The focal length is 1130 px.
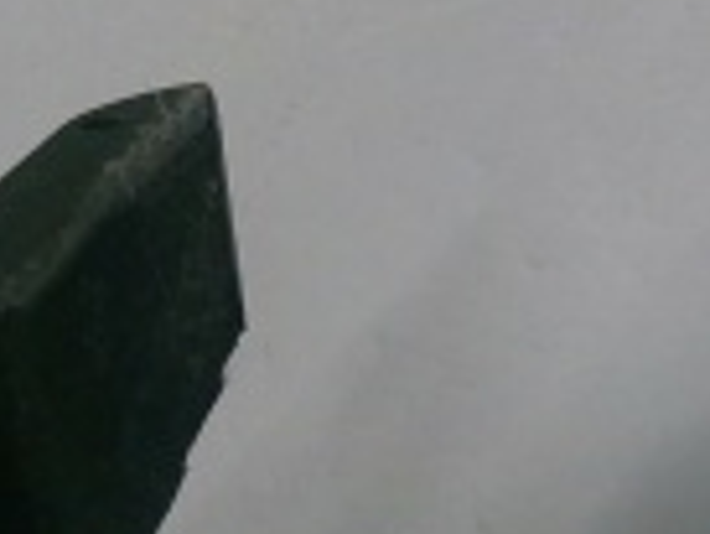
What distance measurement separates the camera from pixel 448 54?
6.84 inches

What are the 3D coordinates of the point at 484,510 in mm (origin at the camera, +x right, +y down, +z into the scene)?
(15, 28, 129)

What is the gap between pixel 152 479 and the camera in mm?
95

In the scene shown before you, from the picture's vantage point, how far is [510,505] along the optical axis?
128 millimetres

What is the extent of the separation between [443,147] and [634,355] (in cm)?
4.8

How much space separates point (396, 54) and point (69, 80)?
6.8 centimetres

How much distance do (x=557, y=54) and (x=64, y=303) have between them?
0.101 meters

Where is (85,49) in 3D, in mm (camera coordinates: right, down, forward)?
(-48, -40, 220)

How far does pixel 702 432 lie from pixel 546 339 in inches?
0.95

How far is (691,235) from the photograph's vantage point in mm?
135

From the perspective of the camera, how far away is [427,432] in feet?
0.453

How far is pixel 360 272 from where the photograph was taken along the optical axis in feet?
0.518

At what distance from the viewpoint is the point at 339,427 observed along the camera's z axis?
14.5 centimetres

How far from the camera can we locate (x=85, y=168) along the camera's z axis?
9.4 cm

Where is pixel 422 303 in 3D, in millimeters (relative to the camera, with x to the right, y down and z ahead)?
(9, 5, 150)

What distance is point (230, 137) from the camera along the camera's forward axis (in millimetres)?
187

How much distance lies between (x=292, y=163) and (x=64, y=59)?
0.217 ft

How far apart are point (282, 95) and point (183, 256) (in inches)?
3.49
